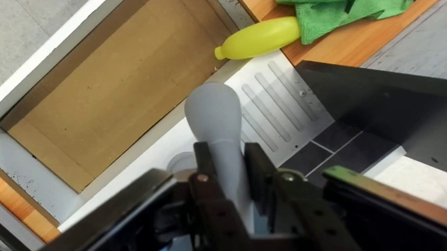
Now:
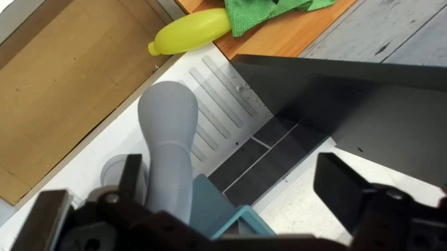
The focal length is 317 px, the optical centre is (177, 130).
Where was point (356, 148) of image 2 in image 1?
[430, 158]
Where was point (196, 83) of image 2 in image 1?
[261, 87]
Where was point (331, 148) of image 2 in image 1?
[400, 157]
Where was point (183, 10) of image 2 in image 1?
[252, 17]
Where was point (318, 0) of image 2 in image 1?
[388, 9]
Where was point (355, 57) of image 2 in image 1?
[431, 69]
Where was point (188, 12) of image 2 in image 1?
[257, 20]
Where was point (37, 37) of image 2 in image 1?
[109, 39]
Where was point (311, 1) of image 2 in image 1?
[383, 10]
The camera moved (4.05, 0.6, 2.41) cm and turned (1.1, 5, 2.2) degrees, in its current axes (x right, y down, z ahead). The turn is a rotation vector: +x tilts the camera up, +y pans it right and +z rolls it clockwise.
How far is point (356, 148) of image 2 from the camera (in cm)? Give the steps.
Match in image 1: (430, 158)
Lens distortion: small
Without the rotation = (430, 158) rotated by (-1.1, -5, -2.2) degrees = (389, 154)
Shift in x = 389 − 356 = 33 px
Pixels from centre = 389 − 177 = 212 px
Depth = (focal length × move right − pixels from centre × move ahead) ÷ shift = (317 × 4.05 − 212 × 2.41) ÷ 33 = (1283.85 − 510.92) ÷ 33 = 772.93 ÷ 33 = 23.4 cm
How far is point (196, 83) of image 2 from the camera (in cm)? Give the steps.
Match in image 1: (261, 87)
Lens distortion: small
Without the rotation = (261, 87) rotated by (-1.1, -5, -2.2) degrees = (230, 91)
Shift in x = 230 − 196 = 34 px
Pixels from centre = 230 − 177 = 53 px
Depth = (focal length × move right − pixels from centre × move ahead) ÷ shift = (317 × 4.05 − 53 × 2.41) ÷ 34 = (1283.85 − 127.73) ÷ 34 = 1156.12 ÷ 34 = 34.0 cm
